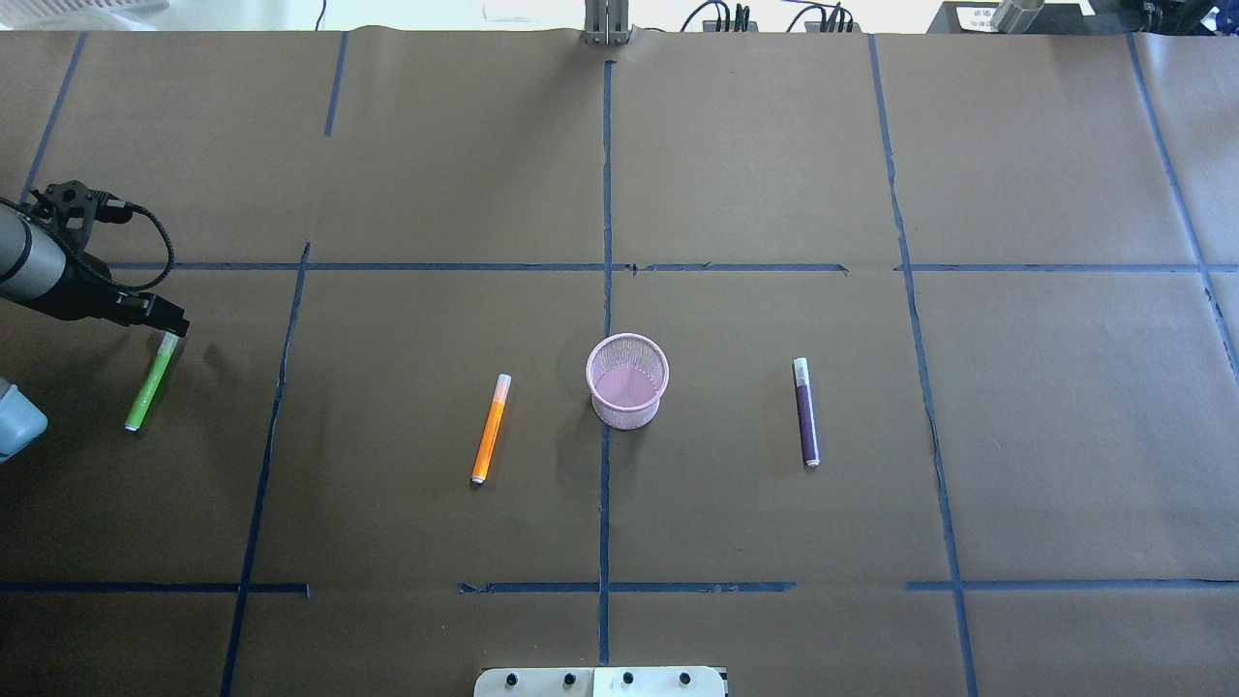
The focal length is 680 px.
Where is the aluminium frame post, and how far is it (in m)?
(607, 21), 0.988 m
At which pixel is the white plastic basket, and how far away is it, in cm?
(39, 9), 112.9 cm
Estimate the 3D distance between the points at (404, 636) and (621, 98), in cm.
76.5
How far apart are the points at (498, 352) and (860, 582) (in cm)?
50.5
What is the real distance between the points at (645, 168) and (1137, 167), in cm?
70.6
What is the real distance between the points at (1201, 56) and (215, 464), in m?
1.501
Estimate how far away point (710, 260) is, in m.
0.903
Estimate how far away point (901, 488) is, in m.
0.796
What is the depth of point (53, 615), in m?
0.737
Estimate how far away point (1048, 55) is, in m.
1.031
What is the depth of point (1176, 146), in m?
0.978
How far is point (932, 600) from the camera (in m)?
0.756
